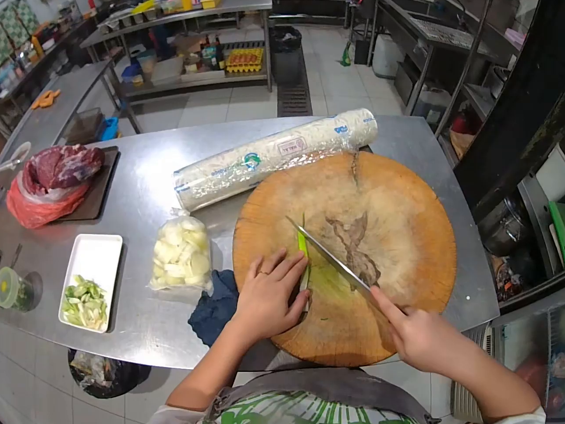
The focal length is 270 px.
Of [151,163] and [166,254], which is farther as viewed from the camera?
[151,163]

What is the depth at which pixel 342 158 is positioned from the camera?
51.0cm

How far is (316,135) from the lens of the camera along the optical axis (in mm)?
535

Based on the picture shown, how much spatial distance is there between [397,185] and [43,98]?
1588 mm

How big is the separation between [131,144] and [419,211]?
0.723 metres

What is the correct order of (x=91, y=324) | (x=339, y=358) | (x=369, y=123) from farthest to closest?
(x=369, y=123) → (x=91, y=324) → (x=339, y=358)

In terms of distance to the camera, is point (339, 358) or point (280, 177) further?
point (280, 177)

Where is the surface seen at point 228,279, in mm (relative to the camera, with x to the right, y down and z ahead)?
(-89, 113, 434)

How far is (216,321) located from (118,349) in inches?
8.37

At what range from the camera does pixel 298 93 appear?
191.1 cm

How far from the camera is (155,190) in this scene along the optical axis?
0.593 m

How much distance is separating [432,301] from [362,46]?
2407mm

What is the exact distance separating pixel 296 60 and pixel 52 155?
187.4 centimetres

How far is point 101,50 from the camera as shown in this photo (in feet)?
6.025

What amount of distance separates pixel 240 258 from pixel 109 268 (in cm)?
29.5

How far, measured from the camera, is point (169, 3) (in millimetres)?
1242

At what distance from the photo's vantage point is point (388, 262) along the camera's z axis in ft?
1.333

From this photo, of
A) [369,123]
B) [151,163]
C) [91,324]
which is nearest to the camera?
[91,324]

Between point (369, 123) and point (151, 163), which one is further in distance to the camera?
point (151, 163)

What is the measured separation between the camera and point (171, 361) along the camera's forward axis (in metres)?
0.396

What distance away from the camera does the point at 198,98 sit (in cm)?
184.7

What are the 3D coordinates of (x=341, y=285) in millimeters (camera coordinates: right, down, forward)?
(89, 112, 392)

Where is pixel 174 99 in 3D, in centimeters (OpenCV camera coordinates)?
(-82.7, -86.2, 182.8)
